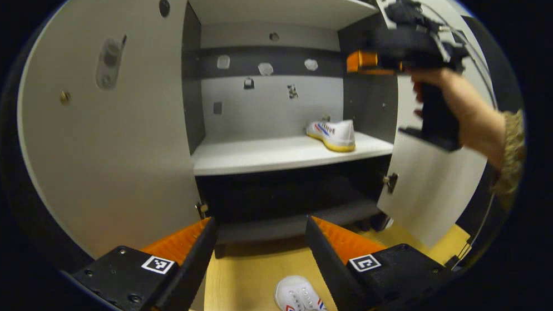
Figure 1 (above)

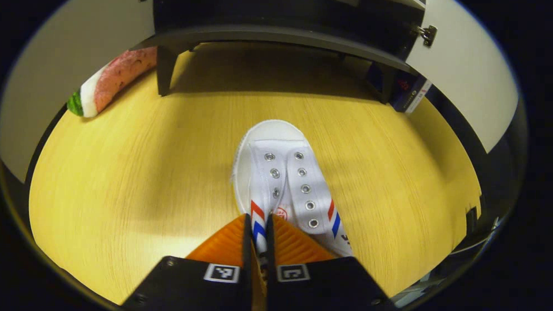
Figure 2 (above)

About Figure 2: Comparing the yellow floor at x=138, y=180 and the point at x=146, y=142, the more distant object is the point at x=146, y=142.
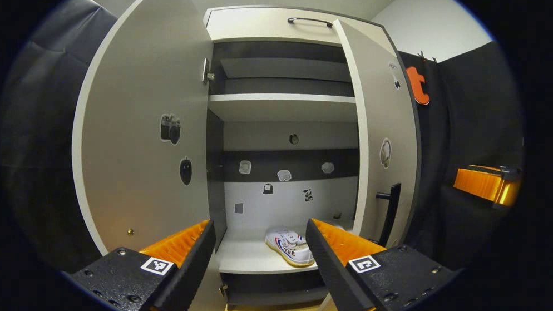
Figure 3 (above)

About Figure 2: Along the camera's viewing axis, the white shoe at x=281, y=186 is 0.162 m out.
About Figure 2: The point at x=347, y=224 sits 0.188 m from the camera.
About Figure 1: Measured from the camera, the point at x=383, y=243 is 0.425 m away.
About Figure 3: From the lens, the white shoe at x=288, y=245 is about 0.413 m away.
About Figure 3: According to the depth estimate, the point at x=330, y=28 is 0.348 m from the camera.
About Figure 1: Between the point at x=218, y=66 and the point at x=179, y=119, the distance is 0.297 m.
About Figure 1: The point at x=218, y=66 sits 0.416 m from the camera.
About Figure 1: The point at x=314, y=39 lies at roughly 0.434 m from the camera.
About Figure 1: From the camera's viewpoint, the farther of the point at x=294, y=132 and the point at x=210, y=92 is the point at x=294, y=132.
